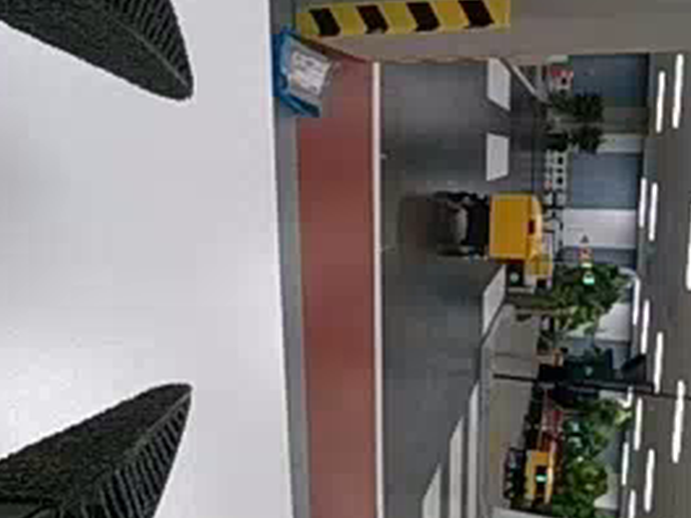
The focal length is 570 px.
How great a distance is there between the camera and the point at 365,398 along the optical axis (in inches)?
129.35

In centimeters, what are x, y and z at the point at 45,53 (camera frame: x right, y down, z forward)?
(-14.7, -10.2, 29.6)

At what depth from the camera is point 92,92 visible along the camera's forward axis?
1.060ft

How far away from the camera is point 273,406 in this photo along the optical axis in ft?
1.717

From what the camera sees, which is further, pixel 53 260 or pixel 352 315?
pixel 352 315

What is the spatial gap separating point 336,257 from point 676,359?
25.913 ft

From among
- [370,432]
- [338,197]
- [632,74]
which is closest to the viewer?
[338,197]

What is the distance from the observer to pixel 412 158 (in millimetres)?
3798

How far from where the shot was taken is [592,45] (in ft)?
7.261

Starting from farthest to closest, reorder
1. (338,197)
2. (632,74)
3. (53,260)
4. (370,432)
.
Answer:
1. (632,74)
2. (370,432)
3. (338,197)
4. (53,260)

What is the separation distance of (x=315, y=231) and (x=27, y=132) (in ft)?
7.474

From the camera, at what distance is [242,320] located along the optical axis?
0.470m

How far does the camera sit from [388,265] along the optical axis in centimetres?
352.2

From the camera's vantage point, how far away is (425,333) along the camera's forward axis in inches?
172.16

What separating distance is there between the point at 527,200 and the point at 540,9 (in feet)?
9.494

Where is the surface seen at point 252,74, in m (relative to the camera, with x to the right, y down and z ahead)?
(-0.072, -0.146, 0.453)

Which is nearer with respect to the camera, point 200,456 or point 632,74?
point 200,456

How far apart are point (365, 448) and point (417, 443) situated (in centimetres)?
108.8

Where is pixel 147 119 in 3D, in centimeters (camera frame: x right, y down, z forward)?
(-11.9, -8.6, 36.0)

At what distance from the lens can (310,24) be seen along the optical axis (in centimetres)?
213.9

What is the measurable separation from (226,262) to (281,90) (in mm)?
1660

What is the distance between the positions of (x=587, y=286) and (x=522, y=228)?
4842 millimetres

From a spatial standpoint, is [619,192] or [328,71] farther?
[619,192]
